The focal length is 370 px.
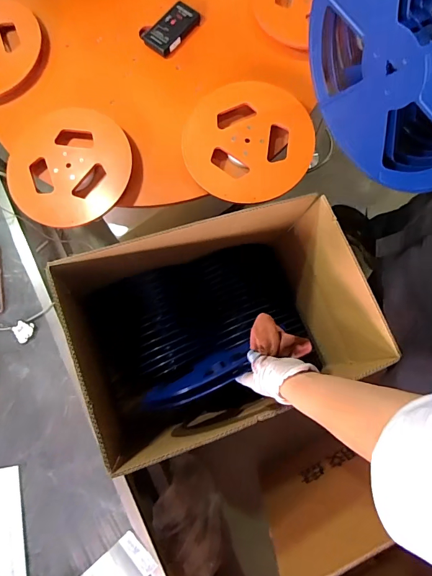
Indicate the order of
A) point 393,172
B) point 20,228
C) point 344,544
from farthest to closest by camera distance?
point 20,228 > point 344,544 > point 393,172

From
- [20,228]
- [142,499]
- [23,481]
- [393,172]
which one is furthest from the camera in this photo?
[142,499]

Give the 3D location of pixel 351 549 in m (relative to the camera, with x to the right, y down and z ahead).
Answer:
(0.231, 0.445, 0.647)

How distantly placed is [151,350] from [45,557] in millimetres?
431

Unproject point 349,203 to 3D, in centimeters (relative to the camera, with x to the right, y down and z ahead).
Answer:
(43.7, -27.6, 120.2)

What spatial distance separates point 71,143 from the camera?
0.782 meters

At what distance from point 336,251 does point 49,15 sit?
0.864m

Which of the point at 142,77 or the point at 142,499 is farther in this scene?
the point at 142,499

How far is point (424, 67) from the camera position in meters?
0.413

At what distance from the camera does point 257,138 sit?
2.483 feet

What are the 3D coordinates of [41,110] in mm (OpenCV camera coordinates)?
(-385, -392, 780)

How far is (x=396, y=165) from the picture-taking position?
541 mm

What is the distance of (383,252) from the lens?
23.76 inches

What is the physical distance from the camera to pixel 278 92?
0.761 m

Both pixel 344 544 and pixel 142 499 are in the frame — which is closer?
pixel 344 544

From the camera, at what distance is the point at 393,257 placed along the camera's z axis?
0.578 metres

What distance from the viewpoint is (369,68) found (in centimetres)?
48.6

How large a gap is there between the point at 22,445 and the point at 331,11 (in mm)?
933

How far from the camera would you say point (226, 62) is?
0.814 metres

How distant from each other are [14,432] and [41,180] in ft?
1.739

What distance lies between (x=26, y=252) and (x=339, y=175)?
3.134 feet

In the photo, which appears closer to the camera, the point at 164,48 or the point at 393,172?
the point at 393,172

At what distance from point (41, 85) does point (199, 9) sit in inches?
16.06
